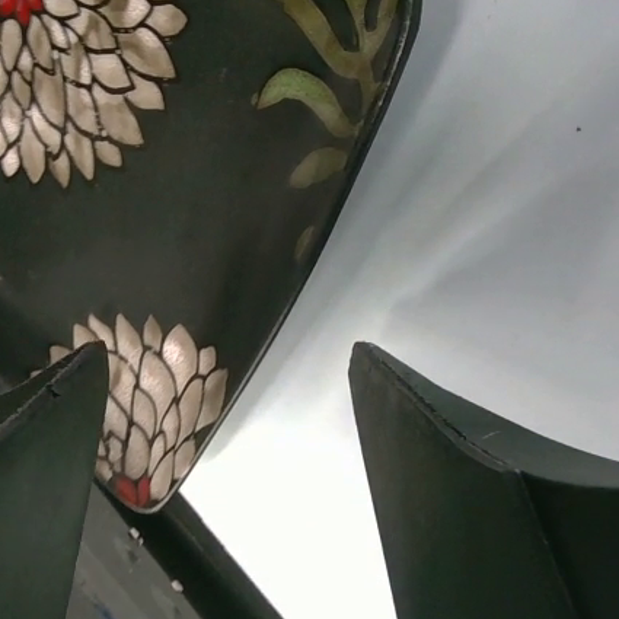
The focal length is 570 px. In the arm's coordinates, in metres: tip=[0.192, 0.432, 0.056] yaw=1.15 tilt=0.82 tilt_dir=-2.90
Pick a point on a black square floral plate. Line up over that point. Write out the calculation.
Black square floral plate: at (121, 131)
Going straight down, the gripper lands at: (263, 329)
Error right in the image ≈ -0.058 m
Error up in the image ≈ 0.054 m
Image right, in the arm's axes = (cos(yaw), sin(yaw)) = (cos(1.15), sin(1.15)) = (0.408, 0.913)
Image up, in the arm's axes = (-sin(yaw), cos(yaw)) = (-0.913, 0.408)
Move = error right × image right + error up × image up = -0.058 × (0.408, 0.913) + 0.054 × (-0.913, 0.408) = (-0.073, -0.031) m
Target = tip + move = (0.192, 0.432) + (-0.073, -0.031) = (0.119, 0.401) m
Length of the move = √((-0.073)² + (-0.031)²) = 0.079 m
Lined up before moving (within 0.02 m)? 0.079 ≥ 0.02, so no
